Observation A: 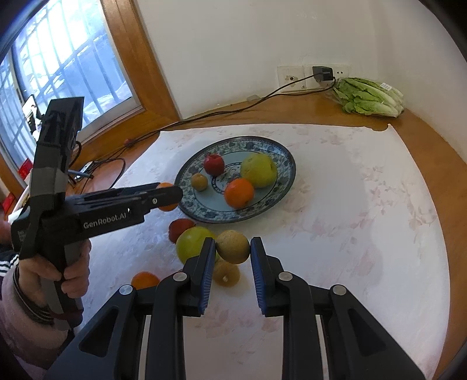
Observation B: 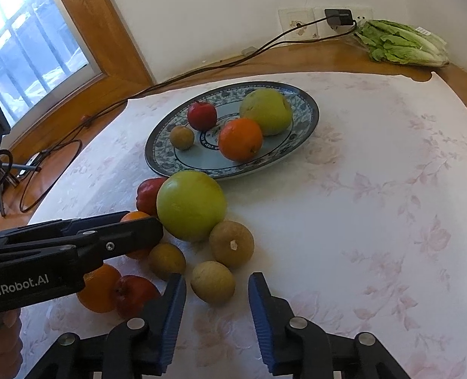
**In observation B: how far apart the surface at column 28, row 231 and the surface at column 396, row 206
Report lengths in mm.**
About 256 mm.

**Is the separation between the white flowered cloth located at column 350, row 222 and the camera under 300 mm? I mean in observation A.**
Yes

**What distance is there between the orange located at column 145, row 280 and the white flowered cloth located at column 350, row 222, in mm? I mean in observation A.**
Somewhere around 232 mm.

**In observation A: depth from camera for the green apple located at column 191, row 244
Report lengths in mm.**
Around 159 mm.

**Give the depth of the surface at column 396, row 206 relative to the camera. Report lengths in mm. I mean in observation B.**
Approximately 132 mm.

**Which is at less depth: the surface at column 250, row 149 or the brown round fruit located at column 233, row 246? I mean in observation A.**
the brown round fruit located at column 233, row 246

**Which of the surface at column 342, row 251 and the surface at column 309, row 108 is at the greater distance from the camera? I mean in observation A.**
the surface at column 309, row 108

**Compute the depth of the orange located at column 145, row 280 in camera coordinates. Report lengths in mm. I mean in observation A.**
The orange located at column 145, row 280 sits about 155 mm away.

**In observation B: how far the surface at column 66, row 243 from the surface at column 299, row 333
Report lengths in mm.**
About 107 mm, straight-line.

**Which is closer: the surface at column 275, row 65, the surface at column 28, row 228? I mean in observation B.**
Should be the surface at column 28, row 228.

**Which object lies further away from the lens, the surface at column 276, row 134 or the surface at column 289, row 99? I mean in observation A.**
I think the surface at column 289, row 99.

